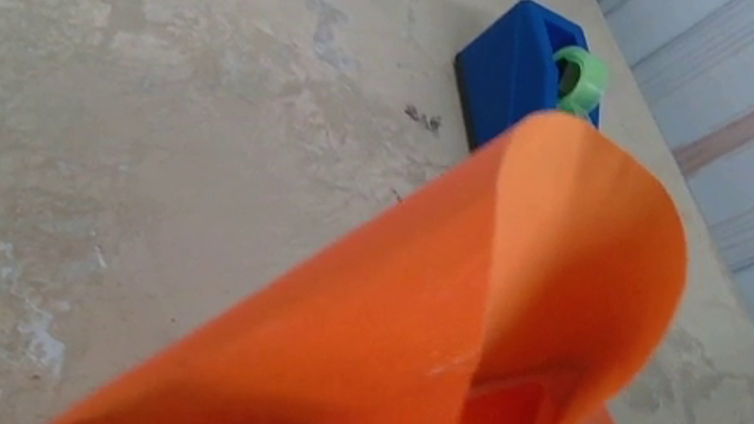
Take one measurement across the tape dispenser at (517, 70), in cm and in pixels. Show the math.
True size: about 8.8 cm
Opposite edges: (458, 82), (594, 55)
Size in the image = sqrt((594 - 458)^2 + (82 - 55)^2) = 139 px
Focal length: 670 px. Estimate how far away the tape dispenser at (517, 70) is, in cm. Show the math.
Distance = focal length * true size / size in the image = 670 * 8.8 / 139 = 42.4 cm
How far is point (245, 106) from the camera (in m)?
0.356
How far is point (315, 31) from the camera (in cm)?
41.5
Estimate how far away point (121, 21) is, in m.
0.336
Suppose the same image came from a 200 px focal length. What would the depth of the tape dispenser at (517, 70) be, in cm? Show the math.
Distance = focal length * true size / size in the image = 200 * 8.8 / 139 = 12.7 cm
